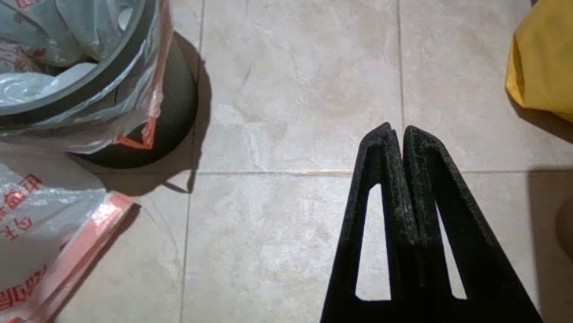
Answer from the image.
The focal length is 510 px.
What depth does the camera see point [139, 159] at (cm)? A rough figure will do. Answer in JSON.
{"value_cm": 73}
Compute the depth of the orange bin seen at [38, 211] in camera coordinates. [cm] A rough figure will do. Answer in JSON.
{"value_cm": null}
